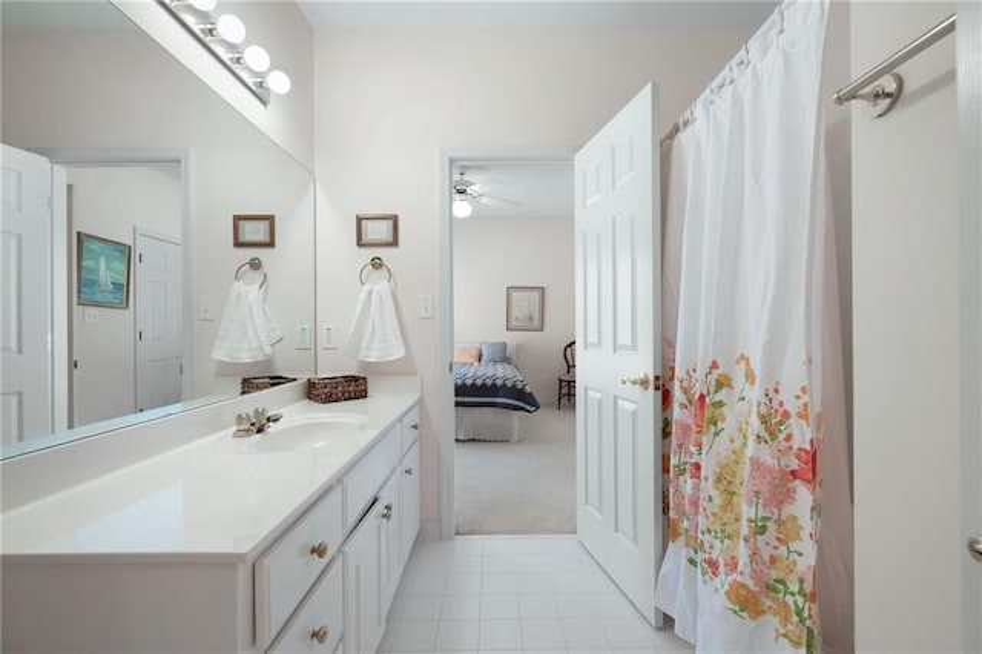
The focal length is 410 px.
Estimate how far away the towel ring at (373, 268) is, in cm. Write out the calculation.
Opposite edges: (358, 274), (393, 274)
Physical size ≈ 19.2 cm
Size in the image = 393 − 358 = 35 px
Depth = focal length × physical size / size in the image = 410 × 19.2 / 35 = 224.9 cm
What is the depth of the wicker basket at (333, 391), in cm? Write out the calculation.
Opposite edges: (306, 391), (368, 387)
Physical size ≈ 29.6 cm
Size in the image = √((368 − 306)² + (391 − 387)²) = 62 px
Depth = focal length × physical size / size in the image = 410 × 29.6 / 62 = 195.7 cm
